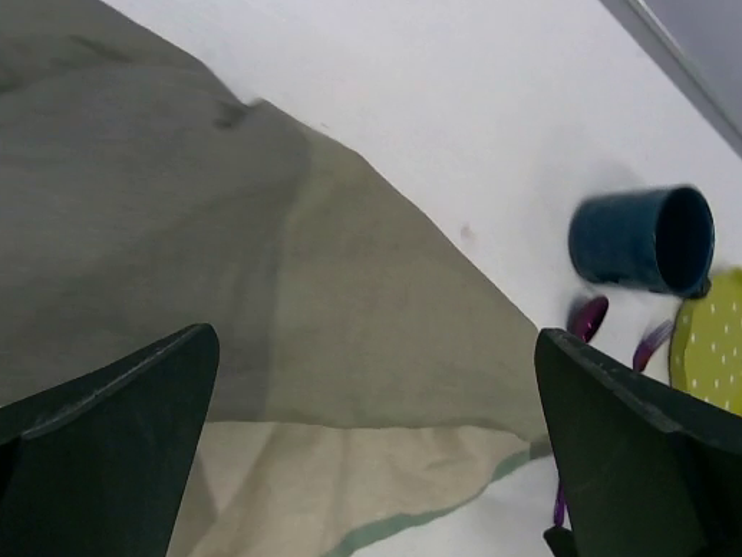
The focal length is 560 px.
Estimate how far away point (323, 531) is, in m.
0.36
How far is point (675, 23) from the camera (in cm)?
55.8
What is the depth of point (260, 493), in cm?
33.6
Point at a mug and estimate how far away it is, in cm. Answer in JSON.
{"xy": [643, 239], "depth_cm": 42.7}
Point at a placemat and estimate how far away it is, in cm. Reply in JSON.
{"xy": [233, 251], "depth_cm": 27.3}
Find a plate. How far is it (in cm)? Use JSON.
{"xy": [725, 340], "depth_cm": 62.3}
